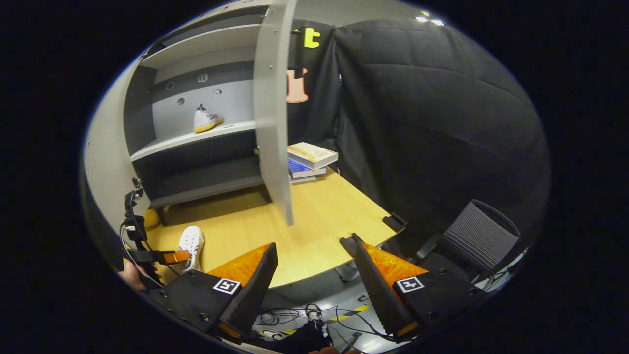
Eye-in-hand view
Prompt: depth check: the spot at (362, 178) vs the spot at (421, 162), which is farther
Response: The spot at (362, 178).

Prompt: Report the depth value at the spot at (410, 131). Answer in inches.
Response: 25.8 in.

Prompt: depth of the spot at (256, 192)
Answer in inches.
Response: 23.7 in.

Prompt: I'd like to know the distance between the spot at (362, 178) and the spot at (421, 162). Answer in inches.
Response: 17.5 in.

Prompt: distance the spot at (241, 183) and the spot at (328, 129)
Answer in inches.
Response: 31.8 in.

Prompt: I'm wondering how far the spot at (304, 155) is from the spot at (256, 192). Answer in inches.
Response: 11.7 in.

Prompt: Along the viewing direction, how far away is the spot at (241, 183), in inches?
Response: 18.3 in.

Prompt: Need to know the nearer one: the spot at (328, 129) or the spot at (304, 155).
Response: The spot at (304, 155).

